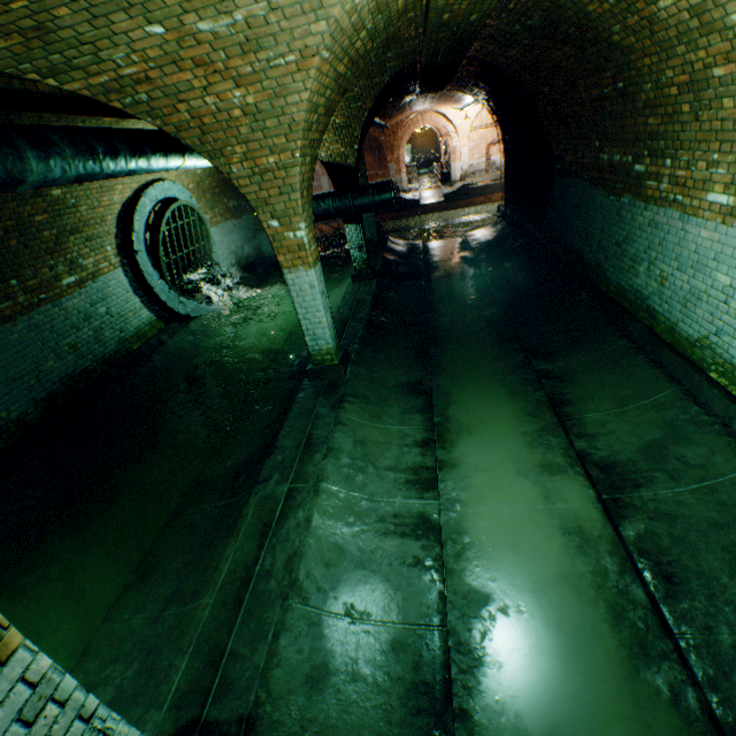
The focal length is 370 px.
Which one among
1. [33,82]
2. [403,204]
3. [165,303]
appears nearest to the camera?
[33,82]

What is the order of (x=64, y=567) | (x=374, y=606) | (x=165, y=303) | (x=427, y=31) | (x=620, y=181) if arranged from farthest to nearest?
(x=165, y=303)
(x=620, y=181)
(x=427, y=31)
(x=64, y=567)
(x=374, y=606)

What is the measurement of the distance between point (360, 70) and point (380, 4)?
1510 millimetres

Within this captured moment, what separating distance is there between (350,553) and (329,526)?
13.5 inches

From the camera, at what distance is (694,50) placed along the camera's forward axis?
3410 mm

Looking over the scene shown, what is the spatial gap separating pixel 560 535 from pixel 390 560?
5.59 ft

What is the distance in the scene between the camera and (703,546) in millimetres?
3154

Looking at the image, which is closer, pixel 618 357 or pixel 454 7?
pixel 454 7

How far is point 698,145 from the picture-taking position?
386cm

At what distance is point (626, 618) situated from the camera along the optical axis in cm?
297

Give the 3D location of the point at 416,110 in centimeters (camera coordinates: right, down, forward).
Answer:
(287, -1508, 2159)

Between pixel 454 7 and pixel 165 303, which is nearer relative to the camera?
pixel 454 7

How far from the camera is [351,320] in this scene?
8.05 m

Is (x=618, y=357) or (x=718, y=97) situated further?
(x=618, y=357)

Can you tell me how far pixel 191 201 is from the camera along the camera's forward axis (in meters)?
10.2

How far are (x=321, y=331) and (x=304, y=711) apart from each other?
4.33 meters

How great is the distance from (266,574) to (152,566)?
5.34ft

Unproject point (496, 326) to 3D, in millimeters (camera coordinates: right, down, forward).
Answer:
(2657, -870, 7625)

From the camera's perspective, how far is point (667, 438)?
4.07m

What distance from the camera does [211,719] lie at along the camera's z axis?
251cm

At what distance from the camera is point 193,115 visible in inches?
150

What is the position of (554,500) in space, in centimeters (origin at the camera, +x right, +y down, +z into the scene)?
(202, 144, 398)

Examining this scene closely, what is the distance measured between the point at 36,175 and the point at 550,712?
22.1 feet
